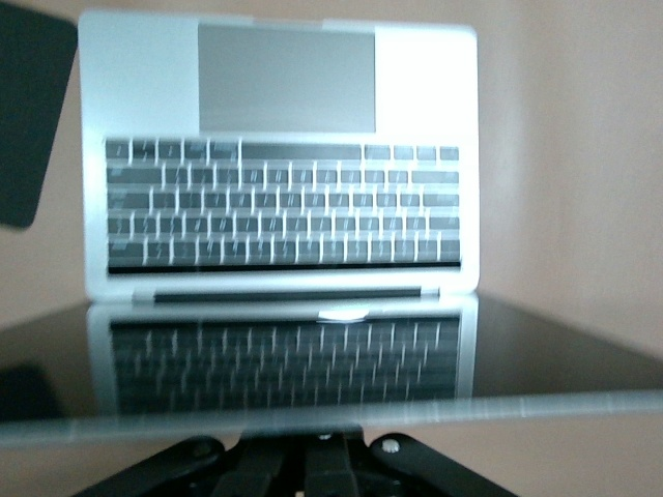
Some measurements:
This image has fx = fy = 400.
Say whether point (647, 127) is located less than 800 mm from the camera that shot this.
yes
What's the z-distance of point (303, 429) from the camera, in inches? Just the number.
5
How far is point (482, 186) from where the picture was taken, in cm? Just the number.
33
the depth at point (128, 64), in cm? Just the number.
29
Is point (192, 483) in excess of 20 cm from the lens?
no
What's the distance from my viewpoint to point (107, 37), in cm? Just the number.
29
